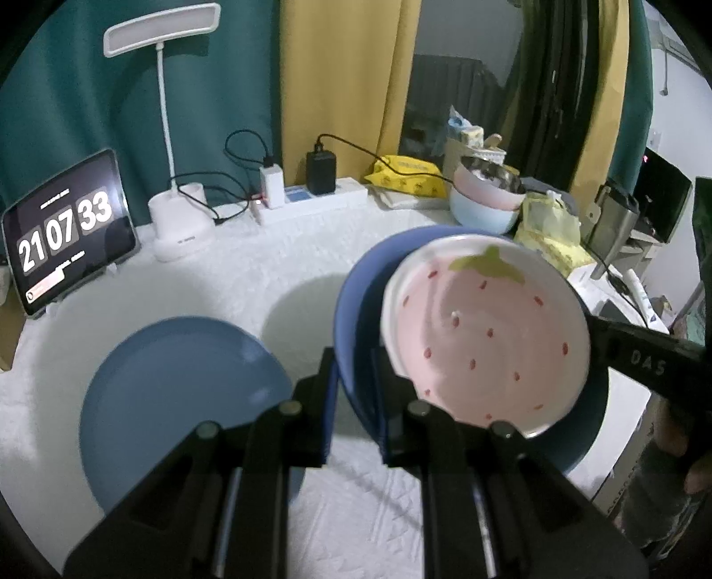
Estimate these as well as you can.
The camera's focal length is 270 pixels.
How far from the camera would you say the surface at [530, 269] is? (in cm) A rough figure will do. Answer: It's roughly 15 cm from the lens.
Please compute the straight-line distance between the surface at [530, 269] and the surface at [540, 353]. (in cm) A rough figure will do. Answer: roughly 5 cm
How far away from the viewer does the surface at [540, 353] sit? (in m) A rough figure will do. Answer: Estimated at 0.14 m.
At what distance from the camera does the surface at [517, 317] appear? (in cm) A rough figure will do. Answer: That's 16 cm.
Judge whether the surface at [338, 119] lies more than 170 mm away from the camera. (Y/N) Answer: Y
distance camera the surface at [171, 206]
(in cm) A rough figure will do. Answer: It's about 32 cm away.
